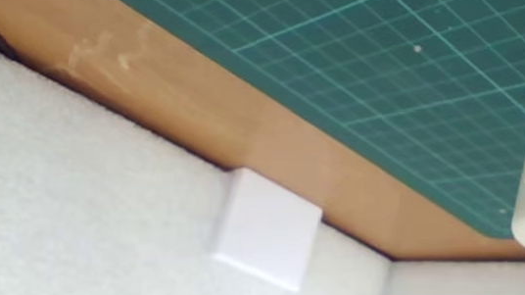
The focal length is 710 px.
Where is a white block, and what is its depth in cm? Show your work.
Position in the image: (266, 233)
Edge pixels: (252, 274), (280, 186)
Apparent size = √((280 − 252)² + (274 − 186)²) = 92 px
Real size ≈ 6.6 cm
Depth = focal length × real size / apparent size = 710 × 6.6 / 92 = 50.9 cm
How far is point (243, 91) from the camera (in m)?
0.384
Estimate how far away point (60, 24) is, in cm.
36.9
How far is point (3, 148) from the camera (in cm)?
40.6
